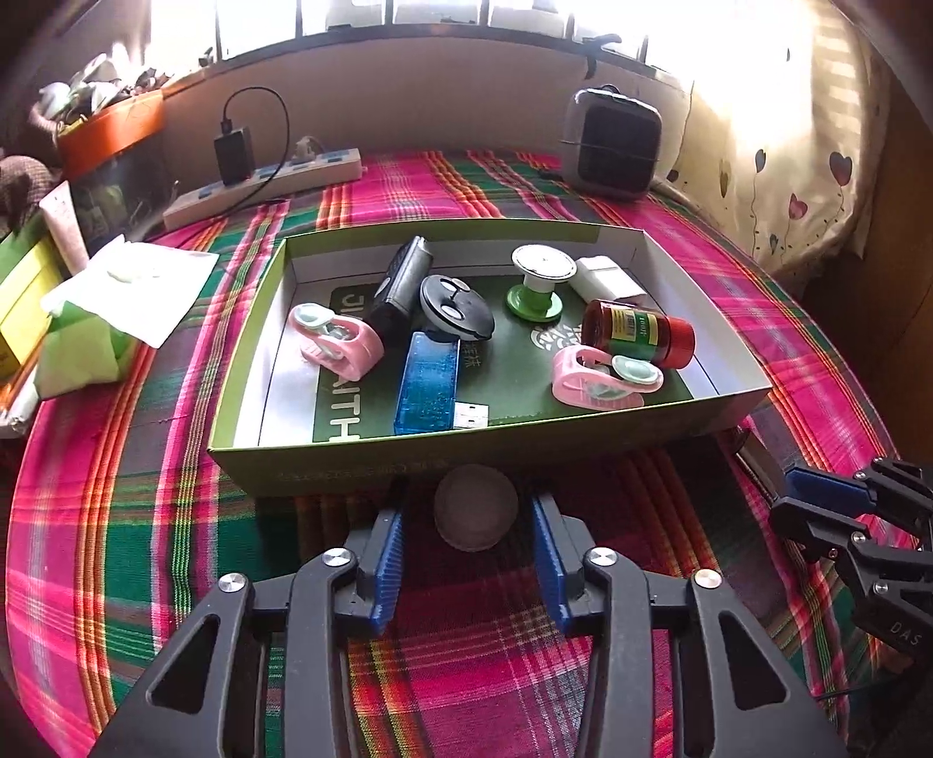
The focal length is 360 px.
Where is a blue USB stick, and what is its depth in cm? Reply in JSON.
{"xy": [429, 380], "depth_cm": 14.2}
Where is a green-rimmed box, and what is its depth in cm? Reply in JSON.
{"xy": [293, 430], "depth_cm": 14.0}
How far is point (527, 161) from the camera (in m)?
0.438
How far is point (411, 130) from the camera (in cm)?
43.8
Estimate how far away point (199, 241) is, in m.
0.264
